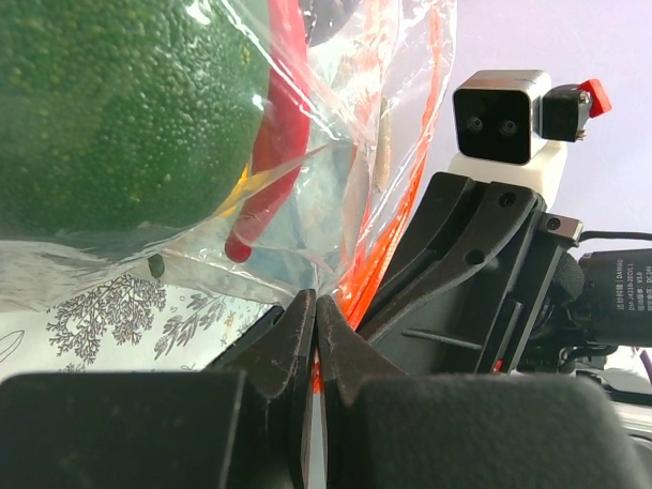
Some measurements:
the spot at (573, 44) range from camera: 0.617 m
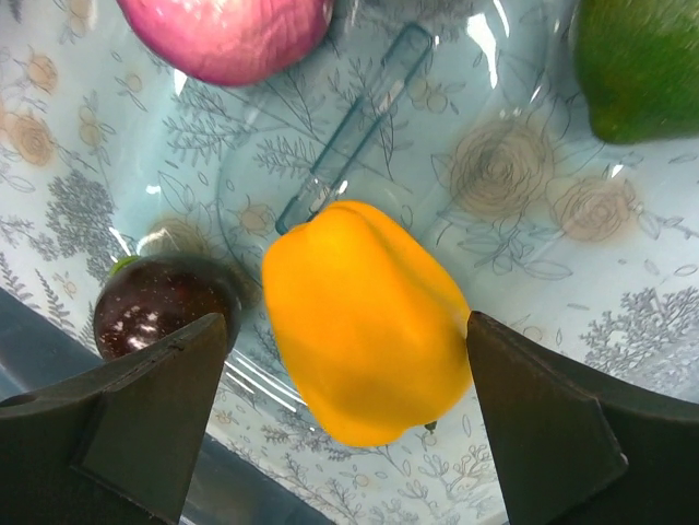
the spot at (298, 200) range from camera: 0.207 m
